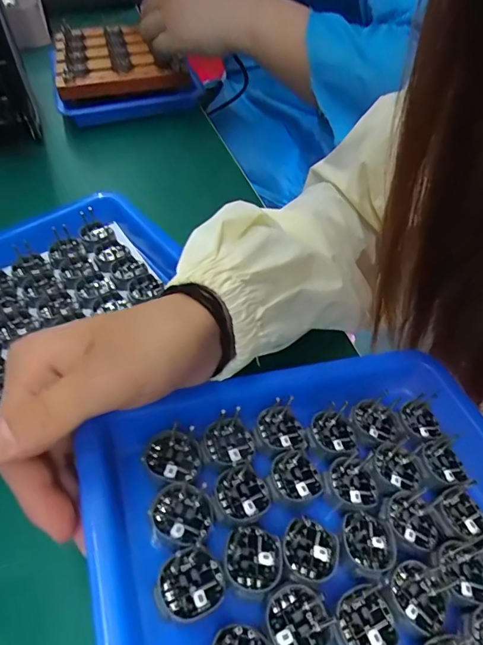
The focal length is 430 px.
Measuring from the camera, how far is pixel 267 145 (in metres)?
0.632

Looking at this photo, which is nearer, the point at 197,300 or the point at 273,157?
the point at 197,300

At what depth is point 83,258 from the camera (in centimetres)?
35.0

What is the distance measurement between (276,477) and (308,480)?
0.017 metres

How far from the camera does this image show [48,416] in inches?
6.31

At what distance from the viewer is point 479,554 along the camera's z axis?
20.9 centimetres

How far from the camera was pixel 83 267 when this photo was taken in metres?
0.337

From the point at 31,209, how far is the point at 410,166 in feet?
1.558

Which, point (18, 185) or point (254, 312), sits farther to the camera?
point (18, 185)

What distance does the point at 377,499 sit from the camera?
8.65 inches

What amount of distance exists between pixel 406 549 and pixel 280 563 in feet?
0.204

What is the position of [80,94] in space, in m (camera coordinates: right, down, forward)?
(-0.183, -0.259, 0.493)

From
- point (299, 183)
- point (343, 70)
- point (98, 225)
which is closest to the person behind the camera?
point (98, 225)

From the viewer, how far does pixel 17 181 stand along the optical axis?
1.611ft

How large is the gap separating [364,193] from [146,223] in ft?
0.611

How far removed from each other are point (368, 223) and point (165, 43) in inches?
12.79

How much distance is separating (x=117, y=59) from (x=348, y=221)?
16.13 inches

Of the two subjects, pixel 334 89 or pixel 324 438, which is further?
pixel 334 89

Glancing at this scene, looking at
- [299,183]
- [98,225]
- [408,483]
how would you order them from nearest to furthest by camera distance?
[408,483] < [98,225] < [299,183]

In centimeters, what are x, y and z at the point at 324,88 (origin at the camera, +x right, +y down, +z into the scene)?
(8.2, -23.1, 42.9)

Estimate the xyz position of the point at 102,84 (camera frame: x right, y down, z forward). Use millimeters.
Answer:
(-157, -269, 490)

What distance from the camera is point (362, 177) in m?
0.298

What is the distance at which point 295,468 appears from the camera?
0.728ft
